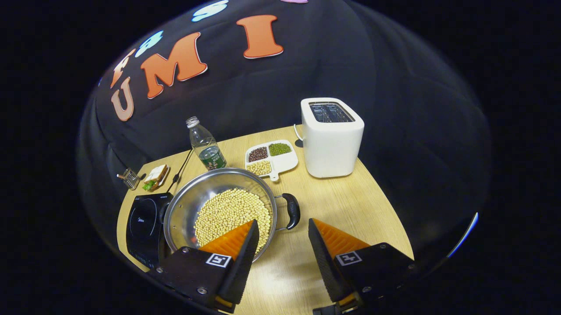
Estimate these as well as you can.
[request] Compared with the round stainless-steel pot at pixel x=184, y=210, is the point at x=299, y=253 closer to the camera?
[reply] Yes.
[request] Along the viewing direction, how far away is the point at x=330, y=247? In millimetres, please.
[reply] Around 82 mm.
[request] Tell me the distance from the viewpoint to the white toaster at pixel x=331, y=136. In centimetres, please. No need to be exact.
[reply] Around 26 cm.
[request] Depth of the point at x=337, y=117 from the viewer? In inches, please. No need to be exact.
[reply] Around 11 in.
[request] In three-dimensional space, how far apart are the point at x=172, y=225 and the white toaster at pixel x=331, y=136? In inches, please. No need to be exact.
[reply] Around 16 in.
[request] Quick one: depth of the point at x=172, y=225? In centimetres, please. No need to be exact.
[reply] Around 21 cm.
